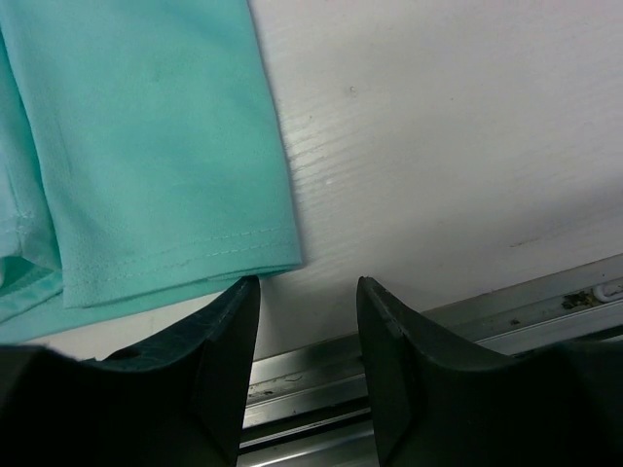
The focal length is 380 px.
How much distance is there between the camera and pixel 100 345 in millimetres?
167

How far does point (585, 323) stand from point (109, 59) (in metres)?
0.214

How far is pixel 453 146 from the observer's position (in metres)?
0.145

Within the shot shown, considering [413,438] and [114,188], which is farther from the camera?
[114,188]

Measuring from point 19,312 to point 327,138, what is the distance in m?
0.155

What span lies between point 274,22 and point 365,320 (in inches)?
4.69

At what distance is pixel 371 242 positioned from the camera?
0.495 feet

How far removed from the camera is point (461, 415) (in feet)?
0.172

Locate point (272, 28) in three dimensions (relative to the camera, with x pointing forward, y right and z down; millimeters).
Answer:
(151, -15, -81)

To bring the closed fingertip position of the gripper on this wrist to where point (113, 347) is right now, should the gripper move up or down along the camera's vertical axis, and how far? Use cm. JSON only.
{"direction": "down", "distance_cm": 3.2}

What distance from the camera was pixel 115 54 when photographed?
15.5 cm

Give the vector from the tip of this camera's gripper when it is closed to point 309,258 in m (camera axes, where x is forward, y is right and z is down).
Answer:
(0.004, 0.003, -0.008)

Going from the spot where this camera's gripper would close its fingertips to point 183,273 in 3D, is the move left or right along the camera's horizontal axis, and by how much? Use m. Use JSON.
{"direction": "left", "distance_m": 0.045}

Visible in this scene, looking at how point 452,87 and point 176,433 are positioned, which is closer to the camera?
point 176,433

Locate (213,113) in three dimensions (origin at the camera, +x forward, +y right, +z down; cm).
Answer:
(14.9, -3.7, -4.6)

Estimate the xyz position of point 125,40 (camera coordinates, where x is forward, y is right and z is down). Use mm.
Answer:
(155, -75, -78)

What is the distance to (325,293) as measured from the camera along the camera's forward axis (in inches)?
6.06

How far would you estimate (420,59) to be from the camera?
145mm

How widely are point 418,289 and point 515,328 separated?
4.0cm

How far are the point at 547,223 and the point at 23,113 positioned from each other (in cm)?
21.2

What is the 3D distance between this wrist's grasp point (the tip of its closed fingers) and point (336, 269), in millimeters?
14

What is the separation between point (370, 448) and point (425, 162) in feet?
0.383

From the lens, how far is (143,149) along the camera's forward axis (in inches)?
6.02

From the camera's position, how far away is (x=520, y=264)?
0.476 ft
